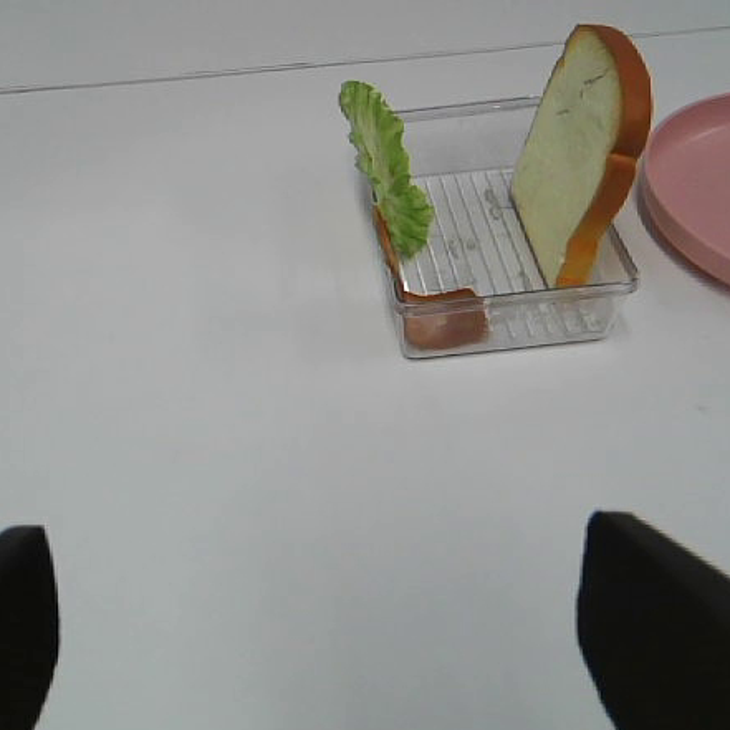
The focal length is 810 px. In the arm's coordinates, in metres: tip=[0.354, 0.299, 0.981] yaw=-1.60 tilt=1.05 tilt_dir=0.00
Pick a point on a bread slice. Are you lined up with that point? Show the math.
Bread slice: at (573, 174)
Going straight down, the gripper lands: below the image
Gap right in the image ≈ 0.147 m
Gap up in the image ≈ 0.327 m
Image right, in the arm's axes = (cos(yaw), sin(yaw)) = (cos(-1.60), sin(-1.60)) = (-0.029, -1.000)
Image up, in the arm's axes = (-sin(yaw), cos(yaw)) = (1.000, -0.029)
Move = gap right × image right + gap up × image up = 0.147 × (-0.029, -1.000) + 0.327 × (1.000, -0.029) = (0.323, -0.156) m
New position = tip + move = (0.354, 0.299) + (0.323, -0.156) = (0.677, 0.143) m
Length of the move = √(0.323² + (-0.156)²) = 0.359 m
Lined up (within 0.02 m)? 0.359 ≥ 0.02, so no
